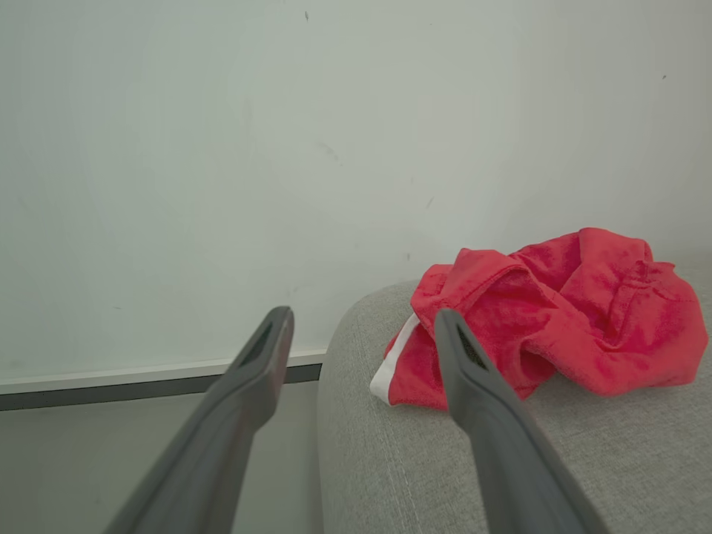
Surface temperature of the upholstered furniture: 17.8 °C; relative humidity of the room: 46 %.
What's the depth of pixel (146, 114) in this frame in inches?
18.9in
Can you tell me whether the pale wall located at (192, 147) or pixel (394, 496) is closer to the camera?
Pixel (394, 496)
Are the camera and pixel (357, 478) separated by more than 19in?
Nope
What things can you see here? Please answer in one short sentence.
I can see a red cloth, a grey upholstered surface, a pale wall, a skirting board, some floor and two gripper fingers.
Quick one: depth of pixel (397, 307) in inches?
12.7in
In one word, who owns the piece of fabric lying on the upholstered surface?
Unknown
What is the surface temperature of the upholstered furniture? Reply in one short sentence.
The upholstered furniture has a surface temperature of 17.8 °C.
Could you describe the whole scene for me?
A crumpled red cloth with a white edge lies on a grey fabric-covered piece of furniture in front of a pale wall. The wall has a few small marks, and a light skirting board runs along its base on the left. Two grey gripper fingers reach in from the bottom of the view.
